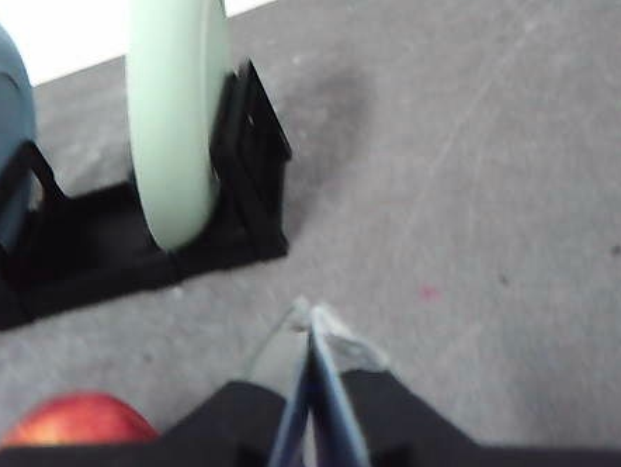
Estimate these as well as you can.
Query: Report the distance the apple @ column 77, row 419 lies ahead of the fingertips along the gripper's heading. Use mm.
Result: 88 mm
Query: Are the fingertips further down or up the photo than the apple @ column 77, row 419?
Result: up
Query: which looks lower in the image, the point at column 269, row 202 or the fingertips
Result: the fingertips
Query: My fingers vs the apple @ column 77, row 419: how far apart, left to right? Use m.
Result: left 0.092 m
